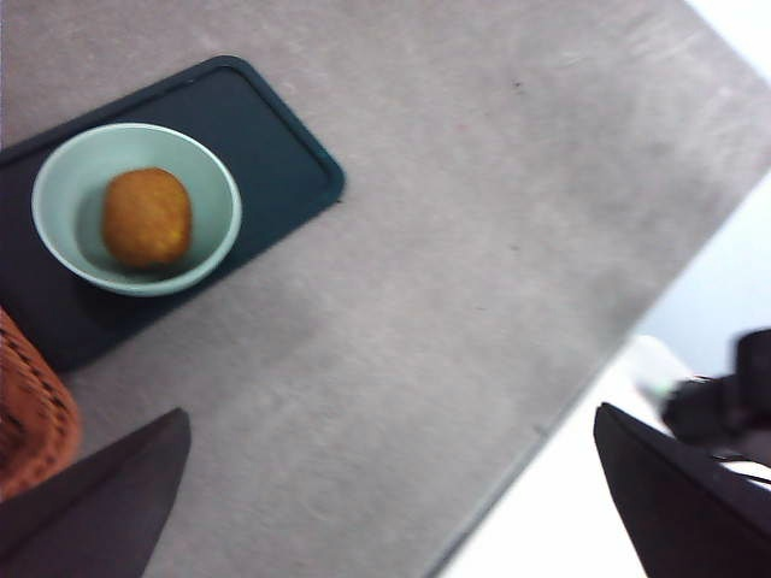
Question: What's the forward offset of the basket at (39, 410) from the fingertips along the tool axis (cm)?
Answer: 14.8 cm

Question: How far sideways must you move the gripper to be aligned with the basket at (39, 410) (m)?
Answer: Left by 0.192 m

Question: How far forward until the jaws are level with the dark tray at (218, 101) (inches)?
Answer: 15.1 in

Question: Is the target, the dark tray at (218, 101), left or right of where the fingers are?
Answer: Left

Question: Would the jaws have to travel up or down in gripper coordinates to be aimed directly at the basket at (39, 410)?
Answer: Down

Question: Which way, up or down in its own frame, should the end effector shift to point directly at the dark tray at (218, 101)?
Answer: Up

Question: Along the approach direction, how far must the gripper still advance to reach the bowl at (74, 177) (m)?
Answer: 0.266 m

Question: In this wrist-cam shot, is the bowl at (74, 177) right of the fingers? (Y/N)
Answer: N

